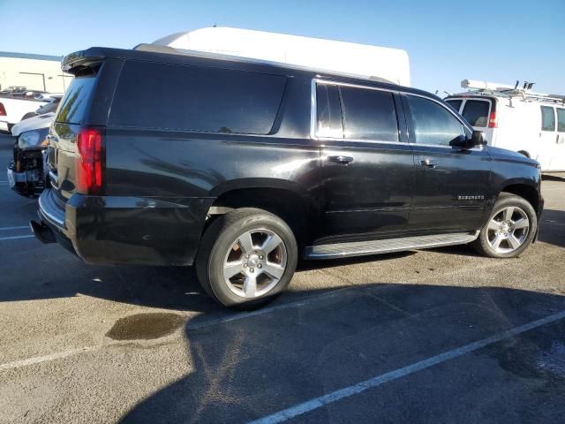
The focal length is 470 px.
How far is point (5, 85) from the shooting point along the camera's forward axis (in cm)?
4962

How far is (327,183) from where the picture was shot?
4.00m

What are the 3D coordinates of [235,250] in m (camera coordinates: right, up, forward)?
(-0.39, -0.31, 3.80)

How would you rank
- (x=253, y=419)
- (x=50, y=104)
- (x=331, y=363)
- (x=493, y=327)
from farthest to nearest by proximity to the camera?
(x=50, y=104) > (x=493, y=327) > (x=331, y=363) > (x=253, y=419)

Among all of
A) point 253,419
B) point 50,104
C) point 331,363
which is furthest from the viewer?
point 50,104

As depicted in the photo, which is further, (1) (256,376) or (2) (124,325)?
(2) (124,325)

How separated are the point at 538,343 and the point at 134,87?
3.51 meters

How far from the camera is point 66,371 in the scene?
288cm

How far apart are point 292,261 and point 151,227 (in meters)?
1.23

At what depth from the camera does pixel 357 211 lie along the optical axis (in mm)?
4262

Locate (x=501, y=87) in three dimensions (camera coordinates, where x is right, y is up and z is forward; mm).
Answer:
(5937, 3357, 12586)

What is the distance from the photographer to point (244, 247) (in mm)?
3736

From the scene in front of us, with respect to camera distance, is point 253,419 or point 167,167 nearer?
point 253,419

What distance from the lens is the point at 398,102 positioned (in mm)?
4555

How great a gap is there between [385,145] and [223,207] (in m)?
1.66

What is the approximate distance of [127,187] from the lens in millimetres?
3211

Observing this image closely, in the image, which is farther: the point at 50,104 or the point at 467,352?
the point at 50,104

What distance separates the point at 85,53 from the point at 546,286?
4.70 metres

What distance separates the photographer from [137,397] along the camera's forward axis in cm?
265

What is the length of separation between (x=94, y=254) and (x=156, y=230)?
1.50 ft

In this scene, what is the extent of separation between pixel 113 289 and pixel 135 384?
5.20 feet

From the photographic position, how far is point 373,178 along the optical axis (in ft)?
14.0

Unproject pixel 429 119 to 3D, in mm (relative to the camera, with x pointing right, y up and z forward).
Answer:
(1511, 949, 4781)
